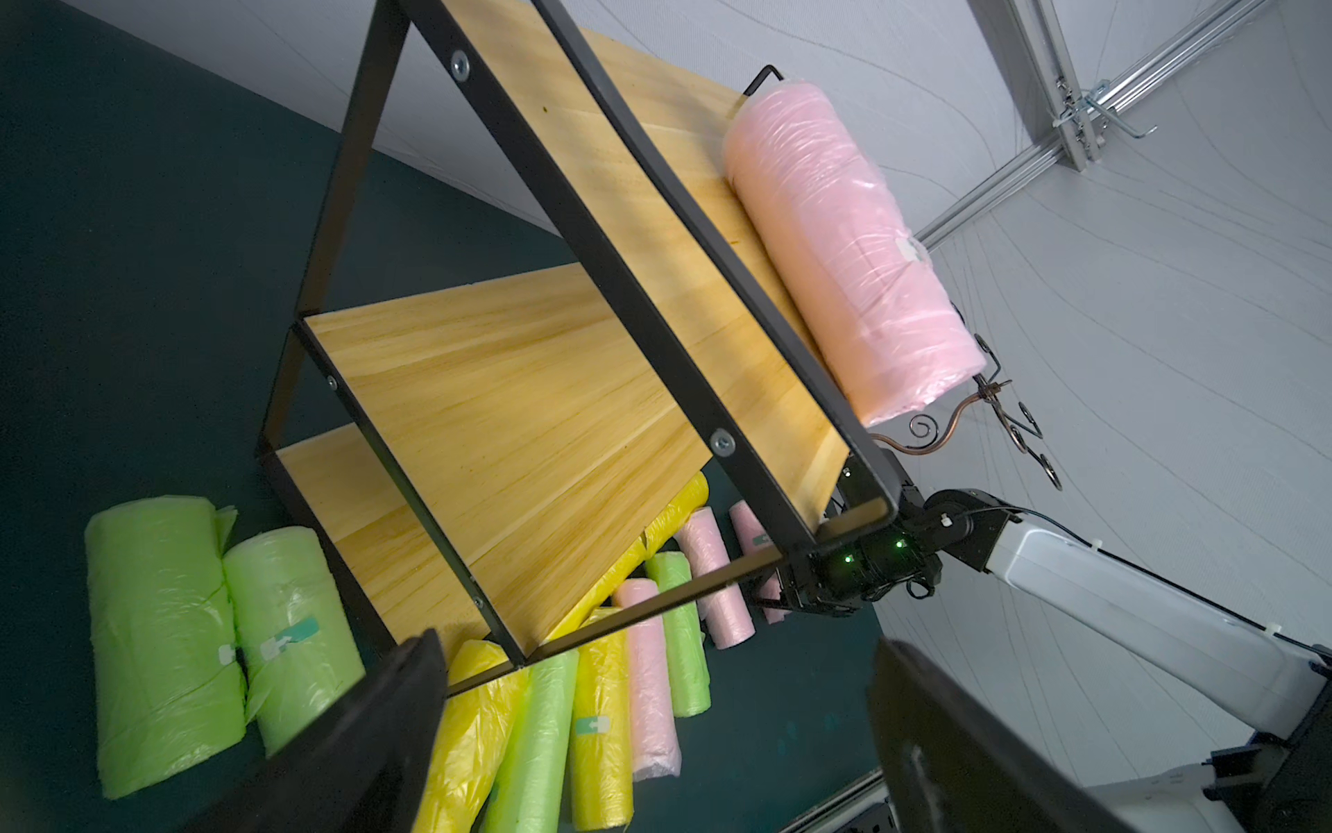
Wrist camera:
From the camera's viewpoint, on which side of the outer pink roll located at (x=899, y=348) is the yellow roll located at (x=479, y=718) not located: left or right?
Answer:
right
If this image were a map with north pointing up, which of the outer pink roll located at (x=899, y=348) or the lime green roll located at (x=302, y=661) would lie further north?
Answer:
the outer pink roll
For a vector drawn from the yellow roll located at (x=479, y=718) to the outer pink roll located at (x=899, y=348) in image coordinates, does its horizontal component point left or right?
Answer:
right
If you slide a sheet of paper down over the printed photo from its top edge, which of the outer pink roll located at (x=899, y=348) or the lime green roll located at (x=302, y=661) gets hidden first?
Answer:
the outer pink roll
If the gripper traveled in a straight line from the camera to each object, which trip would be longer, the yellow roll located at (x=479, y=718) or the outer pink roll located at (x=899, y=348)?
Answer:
the yellow roll
